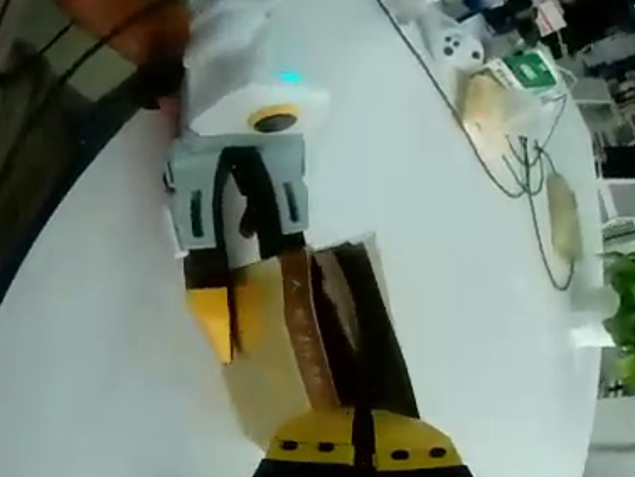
Measured from the camera, the surface at (381, 321) is 11.6 centimetres away.
The Euclidean distance from the surface at (381, 321) to the box @ (287, 344) measures 5.6 centimetres.
distance from the surface at (170, 56) to the surface at (110, 22) is roughly 8.0 centimetres
distance from the surface at (430, 418) to the surface at (565, 418) is roughly 50.4 centimetres
The distance from the camera to the box @ (287, 344) comes out to 15.6 centimetres.
